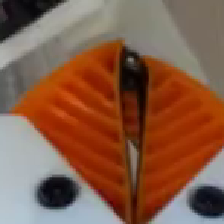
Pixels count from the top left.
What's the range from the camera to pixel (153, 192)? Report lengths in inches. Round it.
6 inches
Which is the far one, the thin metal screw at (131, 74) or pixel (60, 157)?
the thin metal screw at (131, 74)
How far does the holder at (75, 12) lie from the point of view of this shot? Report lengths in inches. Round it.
8 inches
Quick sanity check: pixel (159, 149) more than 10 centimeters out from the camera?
yes
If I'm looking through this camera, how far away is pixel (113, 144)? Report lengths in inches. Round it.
7 inches
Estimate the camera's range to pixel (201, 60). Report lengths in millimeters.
384 millimeters
